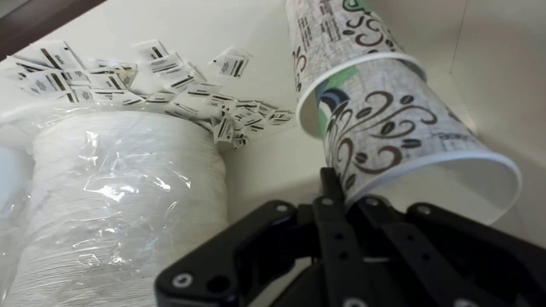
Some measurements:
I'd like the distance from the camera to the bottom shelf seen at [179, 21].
26.3 cm.
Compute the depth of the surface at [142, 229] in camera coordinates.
29.4 cm.
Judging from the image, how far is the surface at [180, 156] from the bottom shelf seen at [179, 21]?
14.7 cm.
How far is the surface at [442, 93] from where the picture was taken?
43.0 cm.
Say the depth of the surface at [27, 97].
30.4 cm.
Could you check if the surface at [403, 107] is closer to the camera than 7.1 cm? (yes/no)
No.
